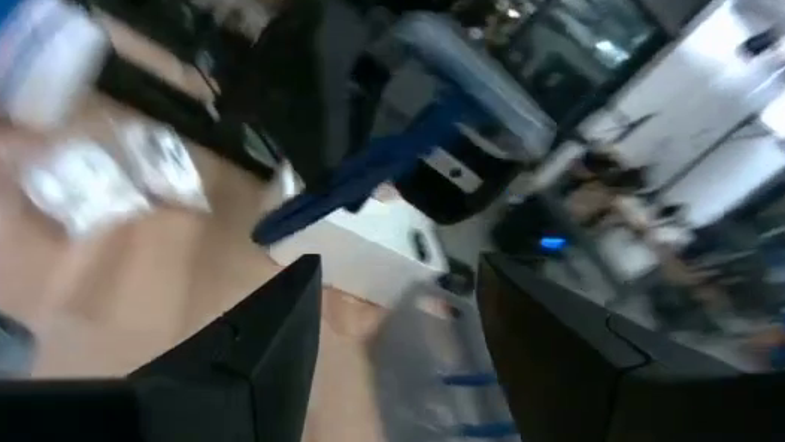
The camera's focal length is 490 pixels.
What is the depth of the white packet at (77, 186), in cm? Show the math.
Real size ≈ 7.4 cm
Opposite edges: (49, 151), (110, 226)
Size in the image = √((110 − 49)² + (226 − 151)²) = 97 px
Distance from the camera = focal length × real size / size in the image = 490 × 7.4 / 97 = 37.4 cm
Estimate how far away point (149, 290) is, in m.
0.374
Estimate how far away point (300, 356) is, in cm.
8.3
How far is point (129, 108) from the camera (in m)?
0.526
